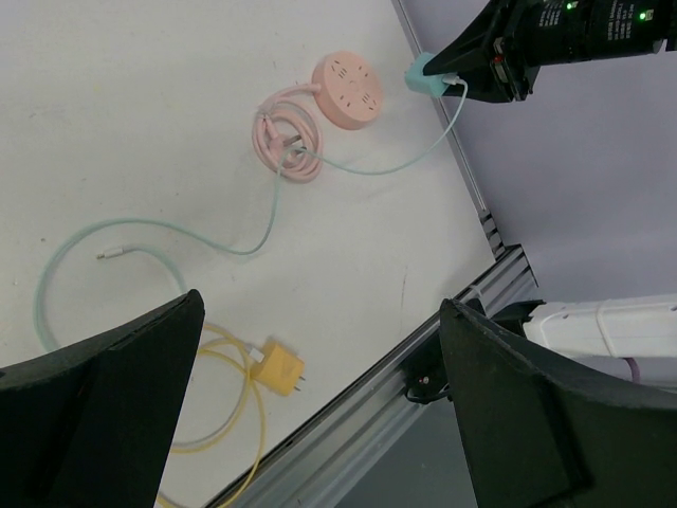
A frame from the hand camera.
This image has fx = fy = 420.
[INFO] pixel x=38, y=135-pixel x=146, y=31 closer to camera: pixel x=38, y=135
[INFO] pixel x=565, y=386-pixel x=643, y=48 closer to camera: pixel x=565, y=386
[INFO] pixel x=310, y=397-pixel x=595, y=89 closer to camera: pixel x=310, y=397
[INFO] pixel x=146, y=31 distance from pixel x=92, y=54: 7 cm
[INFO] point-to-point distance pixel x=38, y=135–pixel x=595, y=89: 70 cm
